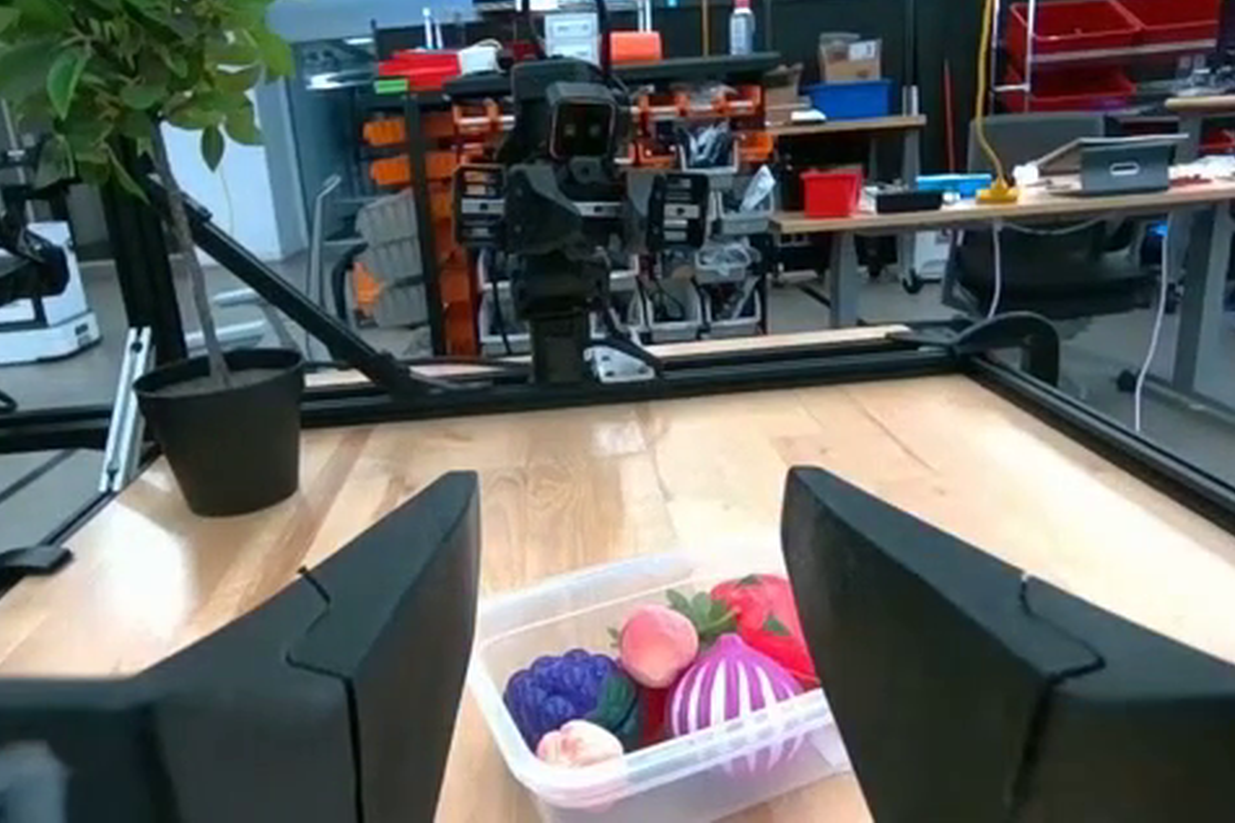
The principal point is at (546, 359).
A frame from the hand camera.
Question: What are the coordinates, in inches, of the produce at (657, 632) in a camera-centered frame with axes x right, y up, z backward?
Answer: (1.7, -4.1, -12.7)

